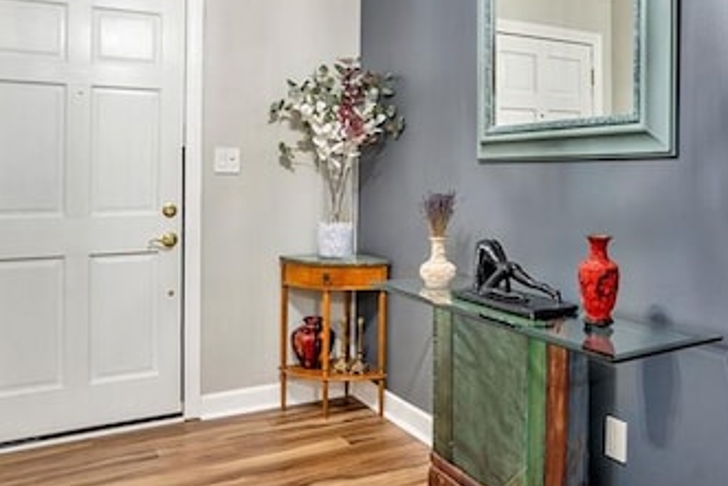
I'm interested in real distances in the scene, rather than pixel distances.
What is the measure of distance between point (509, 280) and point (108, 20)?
222 centimetres

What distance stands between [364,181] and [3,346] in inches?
69.7

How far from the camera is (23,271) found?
3.21 meters

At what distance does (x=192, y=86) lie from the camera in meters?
3.39

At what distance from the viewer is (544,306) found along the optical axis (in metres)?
2.01

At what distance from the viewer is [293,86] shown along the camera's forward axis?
11.6ft

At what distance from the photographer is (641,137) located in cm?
195

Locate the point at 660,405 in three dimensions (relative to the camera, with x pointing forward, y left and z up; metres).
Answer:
(1.98, -0.86, -0.46)

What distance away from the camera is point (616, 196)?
6.82 feet

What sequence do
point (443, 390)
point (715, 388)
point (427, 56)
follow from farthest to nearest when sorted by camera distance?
point (427, 56) → point (443, 390) → point (715, 388)

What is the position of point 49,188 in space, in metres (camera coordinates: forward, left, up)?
(3.22, 1.36, 0.26)

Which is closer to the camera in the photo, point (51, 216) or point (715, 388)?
point (715, 388)

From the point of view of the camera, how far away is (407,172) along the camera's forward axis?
3.32m

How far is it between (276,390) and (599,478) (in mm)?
1900

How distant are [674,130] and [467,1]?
123 centimetres

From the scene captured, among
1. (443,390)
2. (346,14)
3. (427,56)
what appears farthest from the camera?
(346,14)

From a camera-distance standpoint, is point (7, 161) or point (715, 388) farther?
point (7, 161)

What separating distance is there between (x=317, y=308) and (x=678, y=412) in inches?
84.4

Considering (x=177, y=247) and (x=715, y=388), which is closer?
(x=715, y=388)

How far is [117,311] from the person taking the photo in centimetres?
339

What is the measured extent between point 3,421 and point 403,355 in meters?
1.73

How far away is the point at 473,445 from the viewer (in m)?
2.31

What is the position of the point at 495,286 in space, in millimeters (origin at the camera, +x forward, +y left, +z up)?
(2212, -426, -135)
